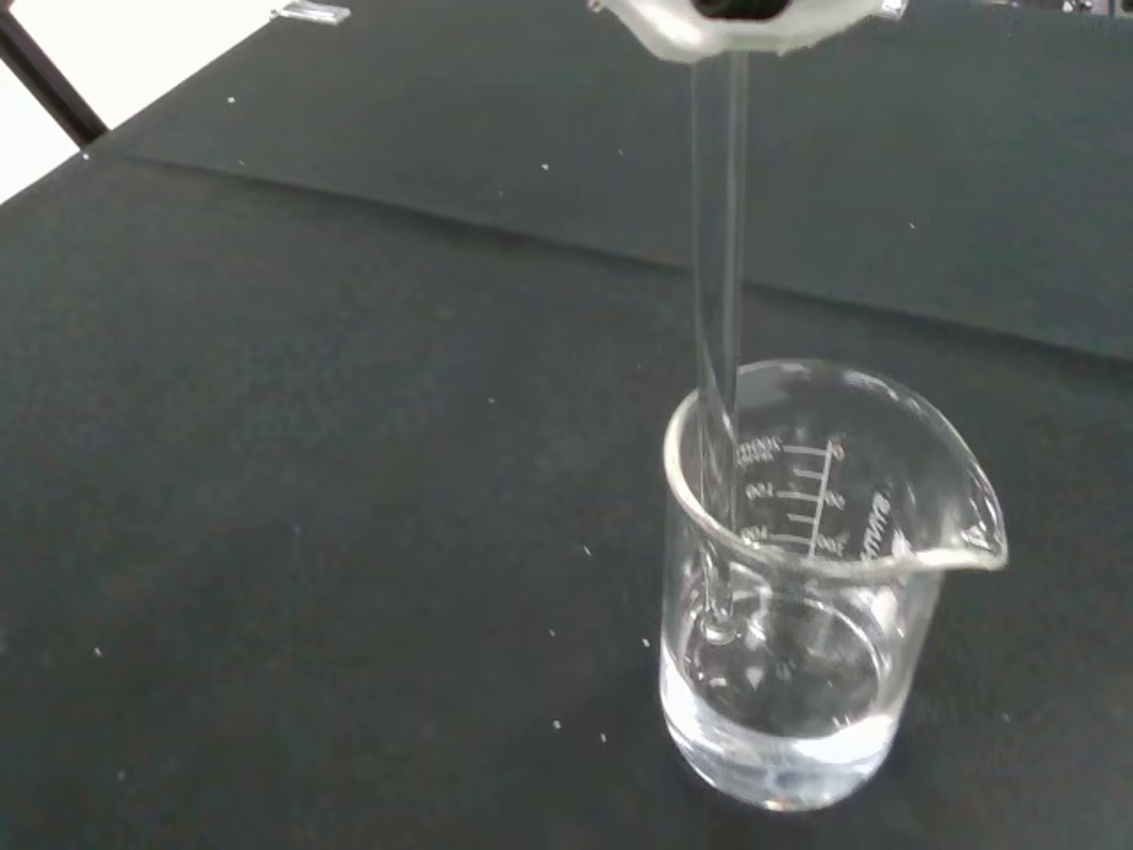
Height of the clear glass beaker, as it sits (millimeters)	96
